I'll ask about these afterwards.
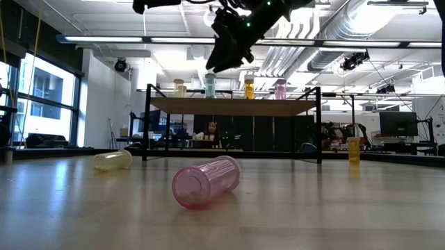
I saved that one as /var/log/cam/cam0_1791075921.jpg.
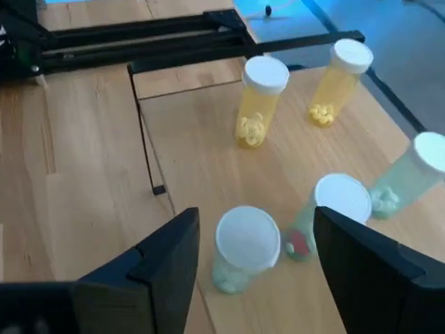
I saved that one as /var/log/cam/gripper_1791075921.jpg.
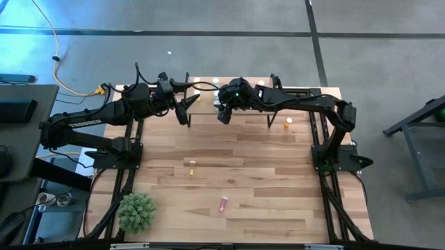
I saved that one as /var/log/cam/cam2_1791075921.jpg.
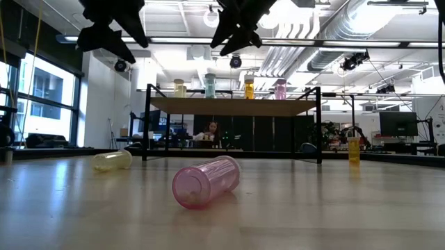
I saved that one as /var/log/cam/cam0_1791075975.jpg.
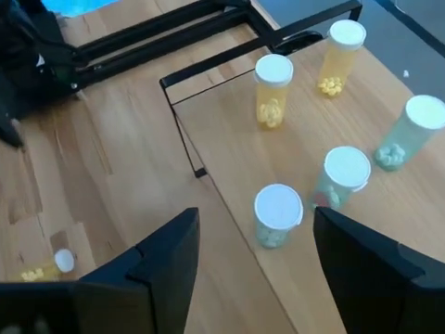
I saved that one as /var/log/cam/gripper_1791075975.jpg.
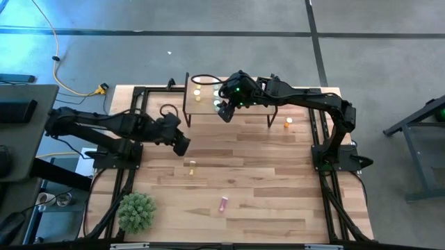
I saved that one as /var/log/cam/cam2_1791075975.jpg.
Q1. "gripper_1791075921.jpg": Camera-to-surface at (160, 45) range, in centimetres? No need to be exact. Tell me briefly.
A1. Looks like 48 cm.

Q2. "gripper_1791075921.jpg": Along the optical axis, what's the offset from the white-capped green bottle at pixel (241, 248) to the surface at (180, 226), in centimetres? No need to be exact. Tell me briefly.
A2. Looks like -3 cm.

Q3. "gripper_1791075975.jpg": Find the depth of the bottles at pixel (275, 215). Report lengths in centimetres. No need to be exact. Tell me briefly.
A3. Around 16 cm.

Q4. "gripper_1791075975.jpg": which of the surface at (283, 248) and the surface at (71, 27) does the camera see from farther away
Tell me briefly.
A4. The surface at (71, 27), I'd say.

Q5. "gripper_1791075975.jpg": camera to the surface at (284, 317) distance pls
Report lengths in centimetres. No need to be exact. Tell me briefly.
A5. 32 cm.

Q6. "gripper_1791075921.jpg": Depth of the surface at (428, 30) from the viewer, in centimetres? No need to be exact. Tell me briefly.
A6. Depth: 223 cm.

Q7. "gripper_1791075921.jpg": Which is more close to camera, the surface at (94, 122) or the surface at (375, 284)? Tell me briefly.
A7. Going with the surface at (375, 284).

